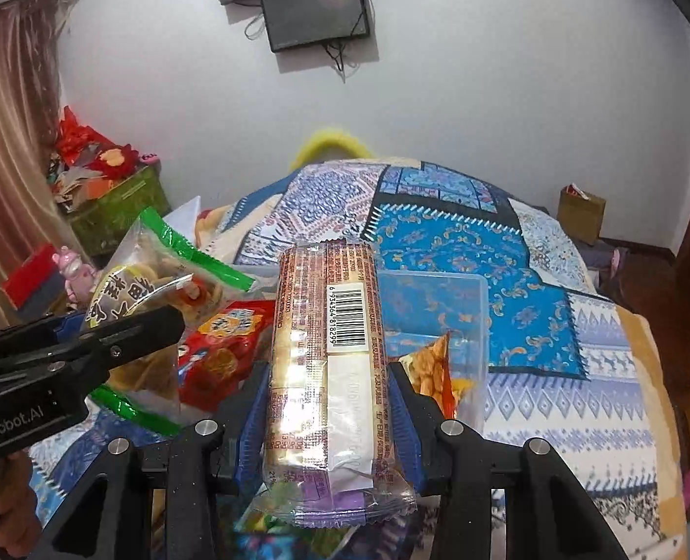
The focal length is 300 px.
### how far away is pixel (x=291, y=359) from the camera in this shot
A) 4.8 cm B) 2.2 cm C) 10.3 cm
C

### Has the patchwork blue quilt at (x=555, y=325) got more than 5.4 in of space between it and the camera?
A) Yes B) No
A

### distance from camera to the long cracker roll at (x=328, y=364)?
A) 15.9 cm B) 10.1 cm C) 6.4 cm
B

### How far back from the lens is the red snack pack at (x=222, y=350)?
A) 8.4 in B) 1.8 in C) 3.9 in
A

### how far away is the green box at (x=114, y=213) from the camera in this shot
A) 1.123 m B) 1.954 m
A

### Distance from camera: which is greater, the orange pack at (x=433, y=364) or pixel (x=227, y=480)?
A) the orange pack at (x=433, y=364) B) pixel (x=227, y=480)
A

